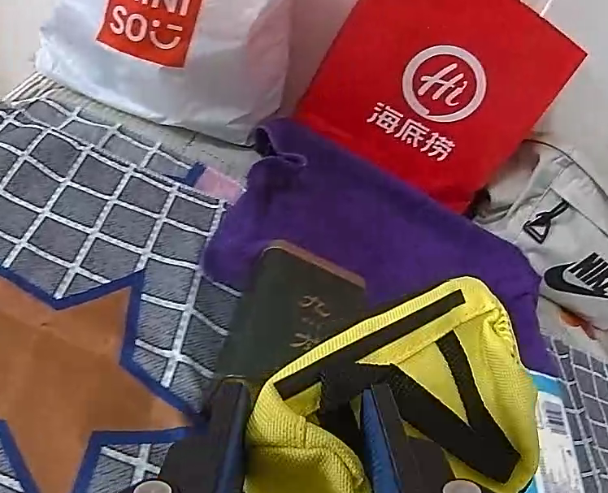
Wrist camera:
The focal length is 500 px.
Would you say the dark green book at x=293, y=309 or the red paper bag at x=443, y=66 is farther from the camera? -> red paper bag
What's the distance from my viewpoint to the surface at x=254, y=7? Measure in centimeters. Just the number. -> 36.3
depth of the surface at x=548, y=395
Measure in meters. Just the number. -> 0.376
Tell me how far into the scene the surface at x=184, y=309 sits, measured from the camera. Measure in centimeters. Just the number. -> 33.9
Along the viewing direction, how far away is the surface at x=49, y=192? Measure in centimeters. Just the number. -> 35.4
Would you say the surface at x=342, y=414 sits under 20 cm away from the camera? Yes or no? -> Yes.
